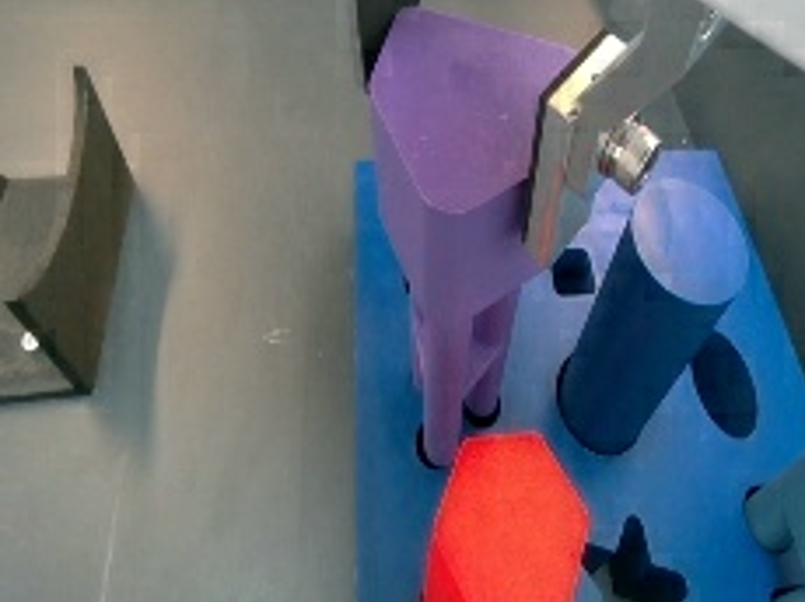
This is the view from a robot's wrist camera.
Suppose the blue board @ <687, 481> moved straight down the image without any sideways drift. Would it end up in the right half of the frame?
Yes.

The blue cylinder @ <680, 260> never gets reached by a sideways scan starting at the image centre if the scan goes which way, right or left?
Left.

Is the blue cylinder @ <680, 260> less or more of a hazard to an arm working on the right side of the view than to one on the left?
More.

